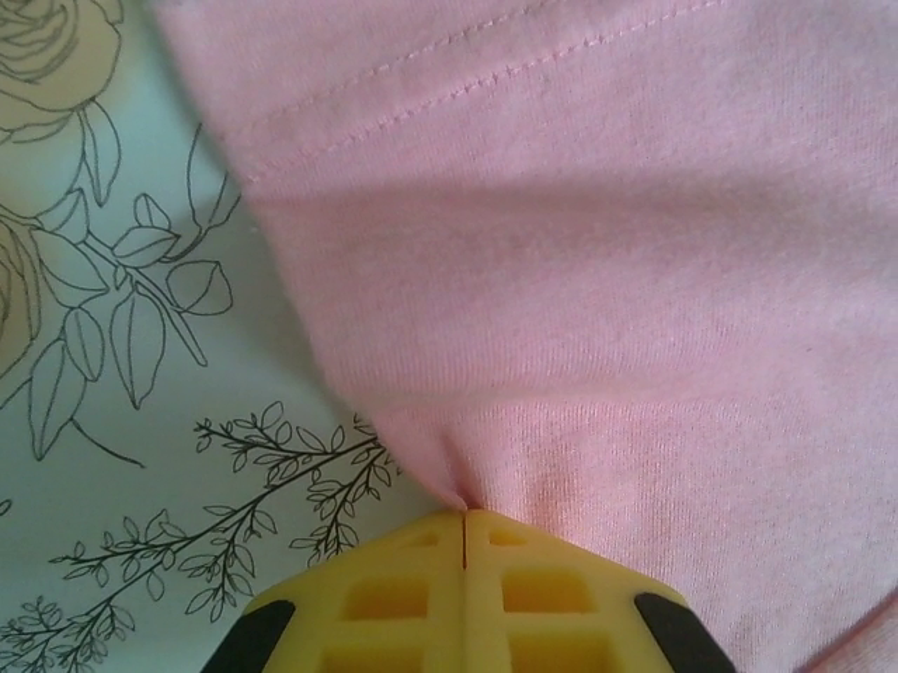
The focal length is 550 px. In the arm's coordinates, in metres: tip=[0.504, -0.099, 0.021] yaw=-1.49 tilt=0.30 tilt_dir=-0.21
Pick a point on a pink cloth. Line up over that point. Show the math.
Pink cloth: at (584, 237)
Spot straight below the gripper: (463, 533)
Gap right in the image ≈ 0.020 m
Gap up in the image ≈ 0.051 m
Image right, in the arm's axes = (cos(yaw), sin(yaw)) = (cos(-1.49), sin(-1.49)) = (0.081, -0.997)
Image up, in the arm's axes = (-sin(yaw), cos(yaw)) = (0.997, 0.081)
Move = gap right · image right + gap up · image up = 0.020 · (0.081, -0.997) + 0.051 · (0.997, 0.081) = (0.052, -0.016) m
Target = tip + move = (0.504, -0.099) + (0.052, -0.016) = (0.556, -0.115) m
Length of the move = √(0.052² + (-0.016)²) = 0.054 m
Lined up before the move (within 0.02 m)? 0.054 ≥ 0.02, so no
